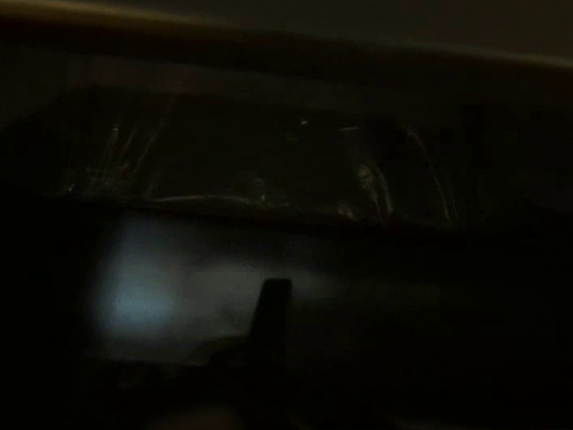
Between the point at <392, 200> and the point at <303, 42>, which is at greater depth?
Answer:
the point at <392, 200>
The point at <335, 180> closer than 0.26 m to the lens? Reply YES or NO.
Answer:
NO
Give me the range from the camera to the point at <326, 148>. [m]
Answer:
about 0.498 m
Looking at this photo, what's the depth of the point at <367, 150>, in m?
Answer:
about 0.496 m
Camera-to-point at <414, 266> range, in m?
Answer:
about 0.512 m
